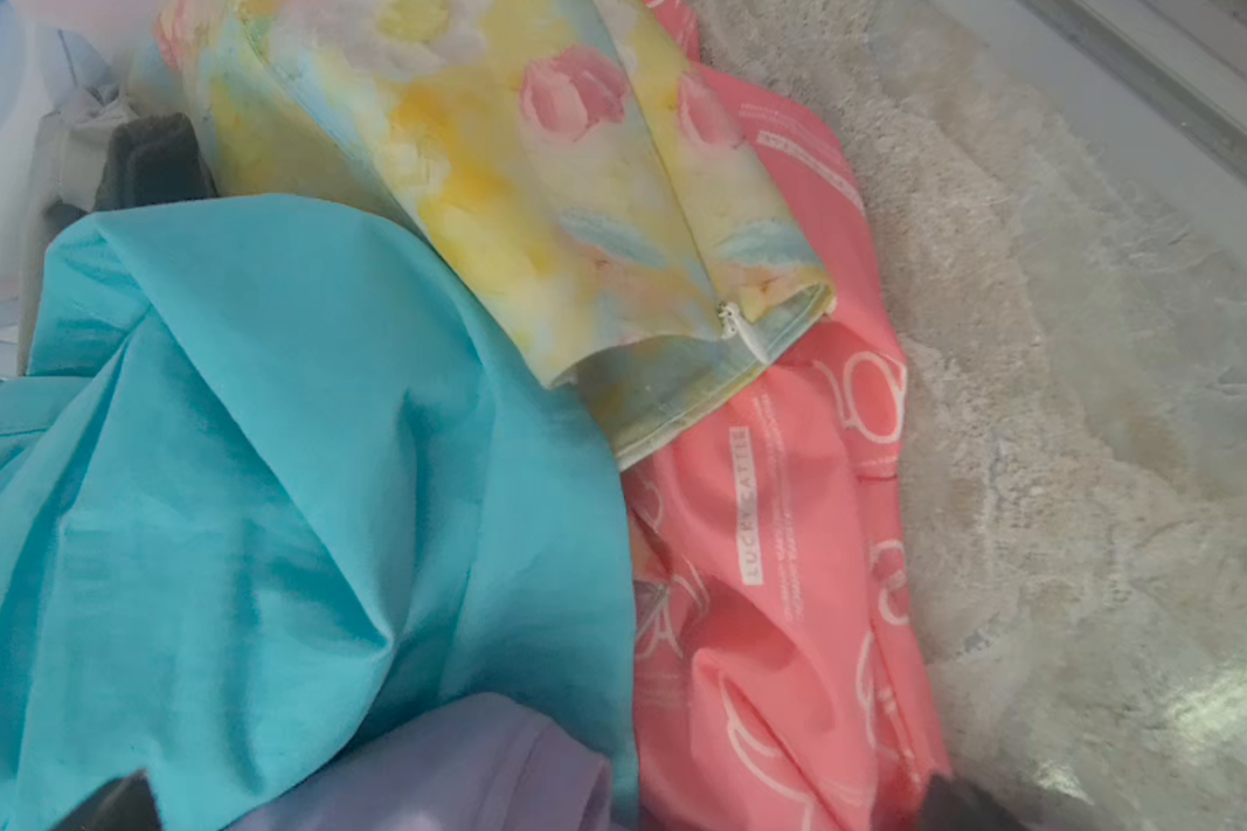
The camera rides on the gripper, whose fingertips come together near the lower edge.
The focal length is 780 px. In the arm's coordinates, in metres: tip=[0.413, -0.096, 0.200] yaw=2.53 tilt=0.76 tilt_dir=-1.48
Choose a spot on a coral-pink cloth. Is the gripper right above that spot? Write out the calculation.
Coral-pink cloth: at (788, 721)
Where the gripper would land: (781, 625)
Error right in the picture ≈ -0.002 m
Error up in the picture ≈ -0.025 m
Picture right, in the arm's axes = (cos(yaw), sin(yaw)) = (cos(2.53), sin(2.53)) = (-0.819, 0.574)
Picture up, in the arm's axes = (-sin(yaw), cos(yaw)) = (-0.574, -0.819)
Move = error right × picture right + error up × picture up = -0.002 × (-0.819, 0.574) + (-0.025) × (-0.574, -0.819) = (0.016, 0.019) m
New position = tip + move = (0.413, -0.096) + (0.016, 0.019) = (0.429, -0.077) m
Distance to move = √(0.016² + 0.019²) = 0.025 m
Lined up (within 0.02 m)? 0.025 ≥ 0.02, so no
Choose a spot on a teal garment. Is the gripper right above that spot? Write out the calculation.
Teal garment: at (274, 527)
Where the gripper would land: (781, 625)
Error right in the picture ≈ -0.113 m
Error up in the picture ≈ 0.023 m
Picture right, in the arm's axes = (cos(yaw), sin(yaw)) = (cos(2.53), sin(2.53)) = (-0.819, 0.574)
Picture up, in the arm's axes = (-sin(yaw), cos(yaw)) = (-0.574, -0.819)
Move = error right × picture right + error up × picture up = -0.113 × (-0.819, 0.574) + 0.023 × (-0.574, -0.819) = (0.079, -0.084) m
New position = tip + move = (0.413, -0.096) + (0.079, -0.084) = (0.492, -0.180) m
Distance to move = √(0.079² + (-0.084)²) = 0.115 m
Lined up (within 0.02 m)? 0.115 ≥ 0.02, so no
